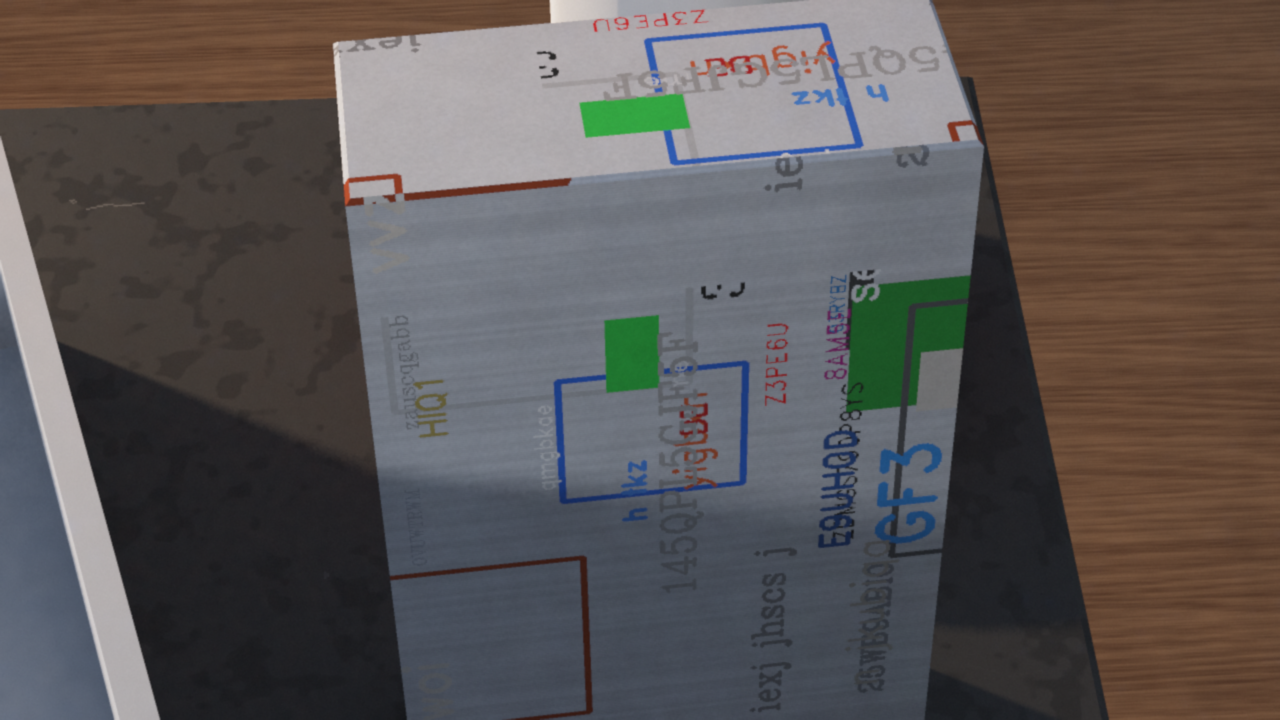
The distance between the lens and the spot at x=937, y=217 is 397 mm.
The distance between the lens and the spot at x=778, y=163 is 386 mm.
The distance between the lens and the spot at x=93, y=69 is 1901 mm.
The distance between the lens and the spot at x=129, y=645 is 379 mm.
The distance between the lens and the spot at x=1113, y=559 is 1548 mm.
The distance between the lens and the spot at x=764, y=461 is 430 mm.
